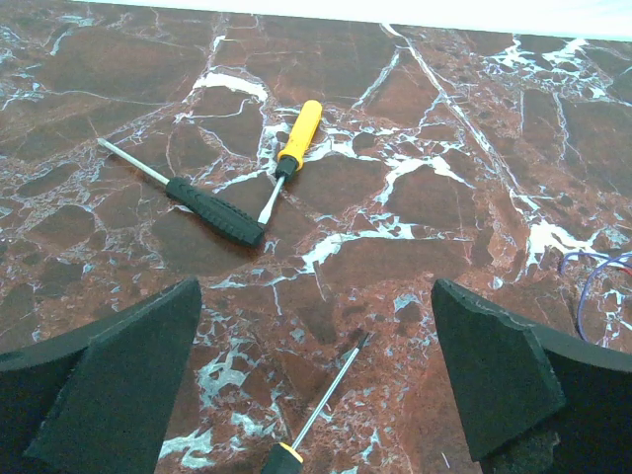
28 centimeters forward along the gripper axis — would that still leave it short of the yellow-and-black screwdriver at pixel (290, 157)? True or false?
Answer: False
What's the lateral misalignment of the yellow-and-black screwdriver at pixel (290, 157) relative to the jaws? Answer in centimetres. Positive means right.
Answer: -1.3
